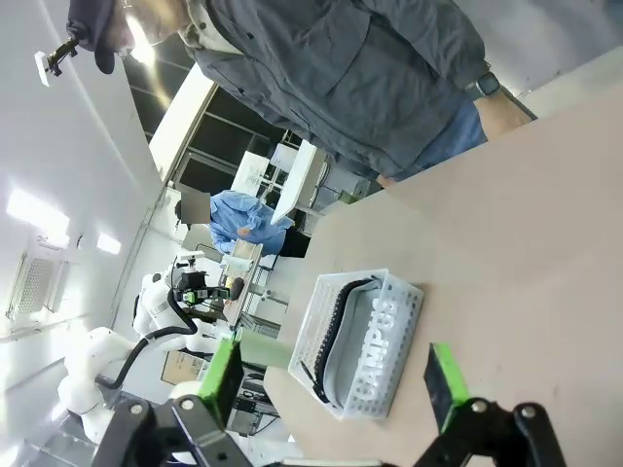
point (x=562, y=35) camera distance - 1.029 m.
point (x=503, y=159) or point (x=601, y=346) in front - Point (x=601, y=346).
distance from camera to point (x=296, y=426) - 0.761 m.
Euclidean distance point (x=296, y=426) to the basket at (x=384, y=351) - 0.434 m.
